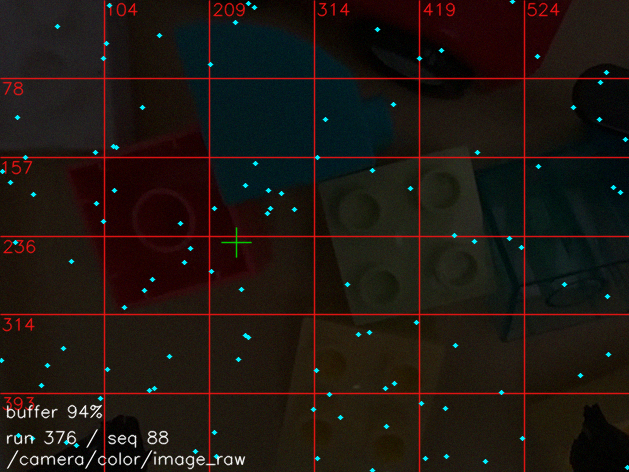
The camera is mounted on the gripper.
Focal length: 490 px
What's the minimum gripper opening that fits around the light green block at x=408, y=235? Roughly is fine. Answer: 32 millimetres.
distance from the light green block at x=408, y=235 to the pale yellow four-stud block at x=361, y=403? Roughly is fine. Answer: 39 millimetres.
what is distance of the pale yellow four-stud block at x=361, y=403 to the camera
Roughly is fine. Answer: 110 millimetres.
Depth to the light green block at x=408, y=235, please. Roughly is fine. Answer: 102 millimetres.
